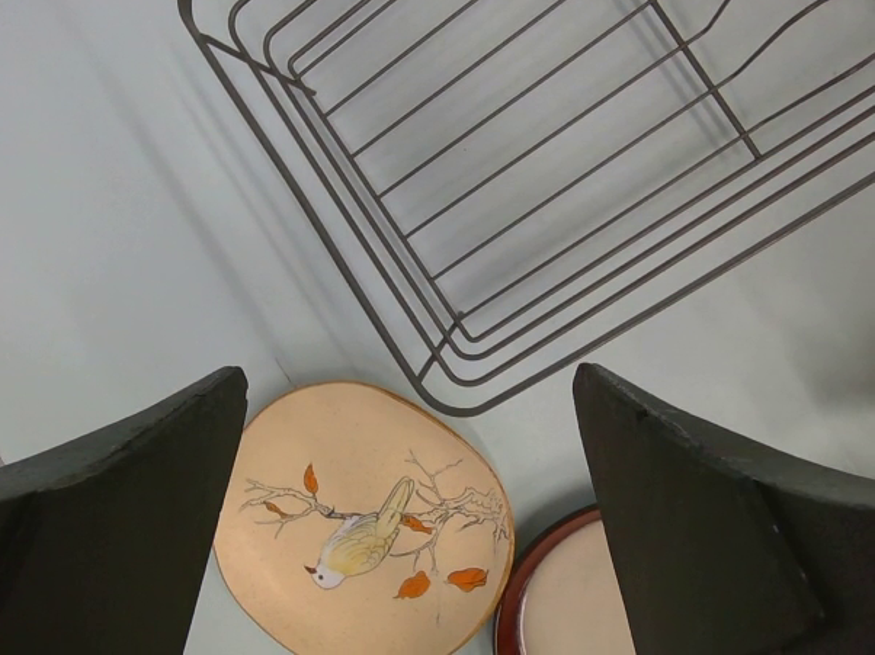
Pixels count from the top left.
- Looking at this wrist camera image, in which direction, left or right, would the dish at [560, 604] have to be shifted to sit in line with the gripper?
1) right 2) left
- 2)
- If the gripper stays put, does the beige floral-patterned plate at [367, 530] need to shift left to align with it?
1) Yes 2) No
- 2)
